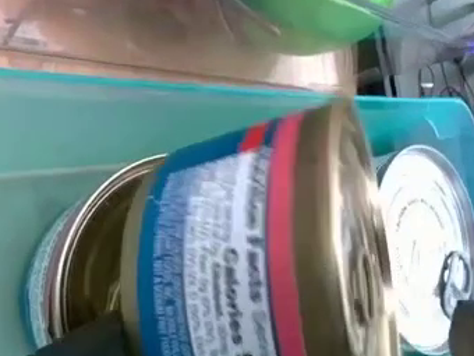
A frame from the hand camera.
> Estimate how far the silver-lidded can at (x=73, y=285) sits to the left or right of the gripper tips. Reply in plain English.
About 2 in left.
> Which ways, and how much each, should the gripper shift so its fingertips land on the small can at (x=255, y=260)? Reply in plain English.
The small can at (x=255, y=260) is 0 in left, 1 in up and 1 in back.
